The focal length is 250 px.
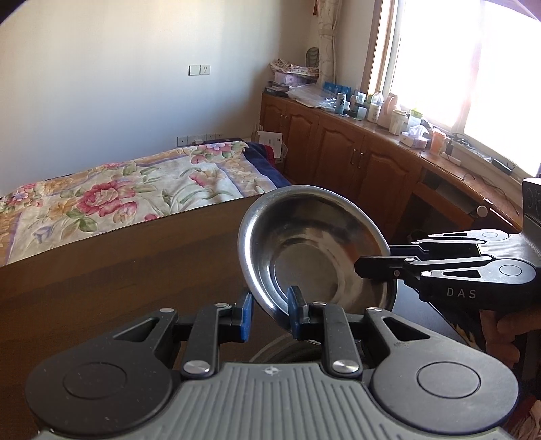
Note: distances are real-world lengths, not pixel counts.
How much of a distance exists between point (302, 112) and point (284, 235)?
5.446ft

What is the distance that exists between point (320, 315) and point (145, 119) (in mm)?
1986

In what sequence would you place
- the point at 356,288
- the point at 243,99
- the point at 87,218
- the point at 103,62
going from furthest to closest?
the point at 243,99, the point at 103,62, the point at 87,218, the point at 356,288

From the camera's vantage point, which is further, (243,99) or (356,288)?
(243,99)

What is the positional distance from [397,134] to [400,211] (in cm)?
46.8

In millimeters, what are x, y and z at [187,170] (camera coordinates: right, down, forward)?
(-392, -293, 1073)

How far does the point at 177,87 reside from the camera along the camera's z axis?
5.101 feet

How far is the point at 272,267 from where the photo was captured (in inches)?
7.44

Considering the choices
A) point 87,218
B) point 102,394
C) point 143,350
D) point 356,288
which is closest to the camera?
point 102,394

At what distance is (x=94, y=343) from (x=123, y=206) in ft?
2.968

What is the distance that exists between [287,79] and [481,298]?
2.008 m

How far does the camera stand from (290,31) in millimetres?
1649

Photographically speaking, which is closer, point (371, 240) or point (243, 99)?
point (371, 240)

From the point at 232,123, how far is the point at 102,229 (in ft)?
5.266

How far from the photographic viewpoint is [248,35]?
1534mm

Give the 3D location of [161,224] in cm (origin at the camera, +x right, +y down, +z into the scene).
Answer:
(-17.0, -1.7, 35.6)

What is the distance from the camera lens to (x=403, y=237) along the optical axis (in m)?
1.340

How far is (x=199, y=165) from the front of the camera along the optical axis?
1130 millimetres

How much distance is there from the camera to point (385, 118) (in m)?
1.313

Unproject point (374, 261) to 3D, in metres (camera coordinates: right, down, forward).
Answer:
(0.078, 0.020, 0.186)

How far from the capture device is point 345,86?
61.53 inches

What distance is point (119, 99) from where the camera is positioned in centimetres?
136.5

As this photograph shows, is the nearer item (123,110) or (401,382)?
(401,382)
